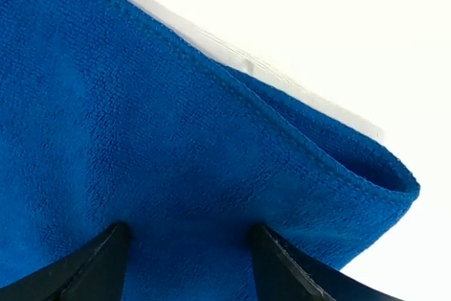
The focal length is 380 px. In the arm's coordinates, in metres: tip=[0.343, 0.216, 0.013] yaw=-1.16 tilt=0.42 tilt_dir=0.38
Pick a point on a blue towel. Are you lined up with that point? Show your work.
Blue towel: pixel (47, 116)
Going straight down, the gripper lands at: (187, 230)
Offset right in the picture ≈ -0.048 m
Offset up in the picture ≈ 0.046 m
Picture right, in the arm's axes = (cos(yaw), sin(yaw)) = (cos(-1.16), sin(-1.16)) = (0.399, -0.917)
Picture up, in the arm's axes = (-sin(yaw), cos(yaw)) = (0.917, 0.399)
Move = offset right * picture right + offset up * picture up = -0.048 * (0.399, -0.917) + 0.046 * (0.917, 0.399) = (0.023, 0.062) m
Goal = tip + move = (0.343, 0.216) + (0.023, 0.062) = (0.366, 0.278) m
Length of the move = sqrt(0.023^2 + 0.062^2) = 0.066 m
Lined up (within 0.02 m)? 0.066 >= 0.02, so no
